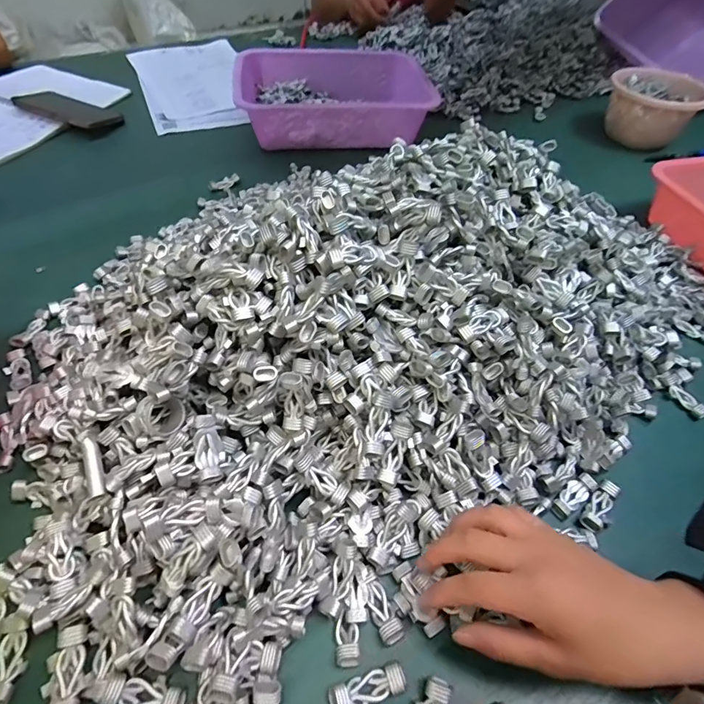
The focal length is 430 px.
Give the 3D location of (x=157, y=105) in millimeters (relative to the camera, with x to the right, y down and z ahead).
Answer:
(-330, -418, 706)

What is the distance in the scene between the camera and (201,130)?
2.195 feet

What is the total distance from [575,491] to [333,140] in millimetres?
551

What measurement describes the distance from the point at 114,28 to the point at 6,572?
1.706 meters

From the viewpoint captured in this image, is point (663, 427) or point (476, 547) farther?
point (663, 427)

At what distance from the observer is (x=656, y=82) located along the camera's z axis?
68.6cm

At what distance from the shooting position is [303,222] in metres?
0.309

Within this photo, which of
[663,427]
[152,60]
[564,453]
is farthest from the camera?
[152,60]

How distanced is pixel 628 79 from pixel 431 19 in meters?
0.458

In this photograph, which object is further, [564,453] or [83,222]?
[83,222]

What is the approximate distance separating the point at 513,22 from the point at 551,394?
833mm

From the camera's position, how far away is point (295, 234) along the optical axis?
30.7cm

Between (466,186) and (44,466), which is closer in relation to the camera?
(44,466)

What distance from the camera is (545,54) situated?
798mm

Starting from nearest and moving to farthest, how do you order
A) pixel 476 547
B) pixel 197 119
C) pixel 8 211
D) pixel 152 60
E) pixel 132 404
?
pixel 476 547
pixel 132 404
pixel 8 211
pixel 197 119
pixel 152 60

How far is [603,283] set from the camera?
1.277 feet

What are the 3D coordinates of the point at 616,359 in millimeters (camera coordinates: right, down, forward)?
(222, 6, 367)

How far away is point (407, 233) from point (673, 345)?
25.7 cm

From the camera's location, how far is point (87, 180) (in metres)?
0.592

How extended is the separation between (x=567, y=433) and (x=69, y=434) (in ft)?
1.283

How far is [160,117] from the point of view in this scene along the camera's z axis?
2.236ft

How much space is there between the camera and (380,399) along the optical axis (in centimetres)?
30.7

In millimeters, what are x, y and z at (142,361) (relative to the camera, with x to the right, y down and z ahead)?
(-145, 6, 297)
